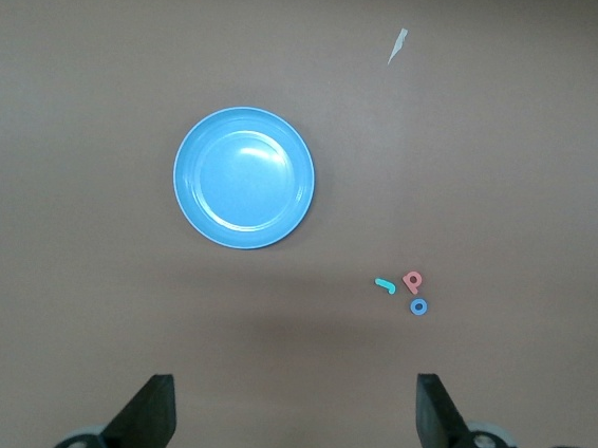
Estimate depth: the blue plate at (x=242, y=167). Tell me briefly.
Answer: In this image, the depth of the blue plate at (x=242, y=167) is roughly 23.5 inches.
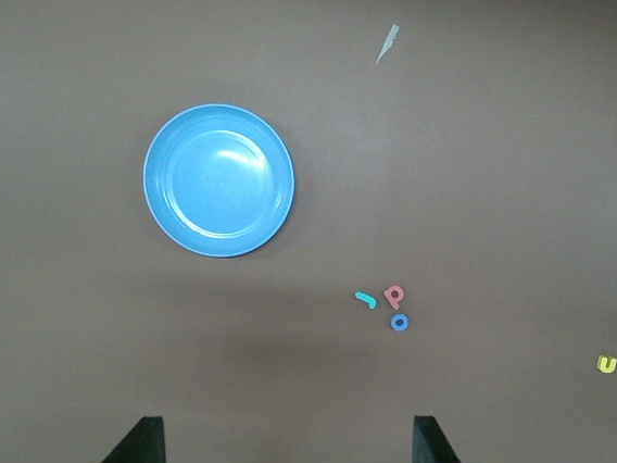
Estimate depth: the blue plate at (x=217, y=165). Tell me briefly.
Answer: In this image, the depth of the blue plate at (x=217, y=165) is roughly 22.6 inches.
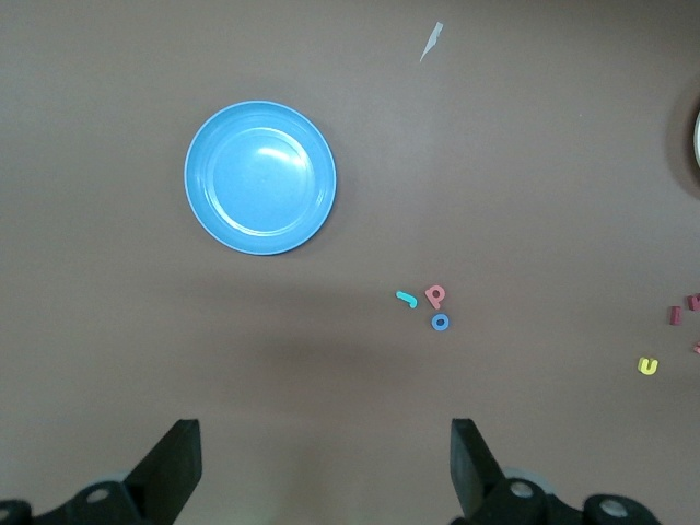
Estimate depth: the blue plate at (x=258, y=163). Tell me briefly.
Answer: In this image, the depth of the blue plate at (x=258, y=163) is roughly 22.6 inches.
